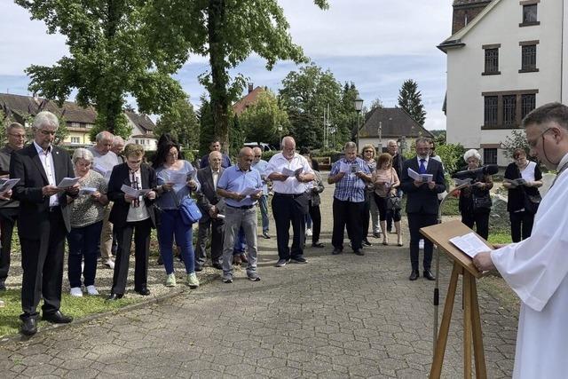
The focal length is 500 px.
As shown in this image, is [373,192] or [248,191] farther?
[373,192]

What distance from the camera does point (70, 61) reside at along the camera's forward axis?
96.0 feet

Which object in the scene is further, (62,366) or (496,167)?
(496,167)

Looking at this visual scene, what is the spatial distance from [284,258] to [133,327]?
3.48m

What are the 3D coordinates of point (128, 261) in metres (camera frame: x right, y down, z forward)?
(-1.99, 0.92, 6.41)

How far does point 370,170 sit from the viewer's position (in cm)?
991

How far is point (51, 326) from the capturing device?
208 inches

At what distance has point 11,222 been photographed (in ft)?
21.3

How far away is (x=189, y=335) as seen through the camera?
522cm

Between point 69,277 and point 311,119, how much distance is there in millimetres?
60331

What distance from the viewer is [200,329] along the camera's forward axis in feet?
17.7

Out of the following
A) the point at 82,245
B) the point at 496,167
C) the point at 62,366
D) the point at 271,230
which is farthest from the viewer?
the point at 271,230

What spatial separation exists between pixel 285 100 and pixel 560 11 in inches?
1831

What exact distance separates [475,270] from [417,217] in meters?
4.54

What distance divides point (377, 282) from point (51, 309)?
4.35 meters

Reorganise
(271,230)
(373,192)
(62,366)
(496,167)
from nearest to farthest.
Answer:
(62,366)
(496,167)
(373,192)
(271,230)

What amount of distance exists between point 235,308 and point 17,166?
2.91 m

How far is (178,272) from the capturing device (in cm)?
778

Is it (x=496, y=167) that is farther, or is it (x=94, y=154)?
(x=94, y=154)

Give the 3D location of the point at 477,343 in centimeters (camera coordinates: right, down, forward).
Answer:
(134, 106, 346)

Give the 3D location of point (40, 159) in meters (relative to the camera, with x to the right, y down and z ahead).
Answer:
(-2.49, -0.31, 5.13)

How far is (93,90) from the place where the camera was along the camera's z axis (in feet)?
96.8

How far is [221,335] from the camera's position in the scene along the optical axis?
5.25 m
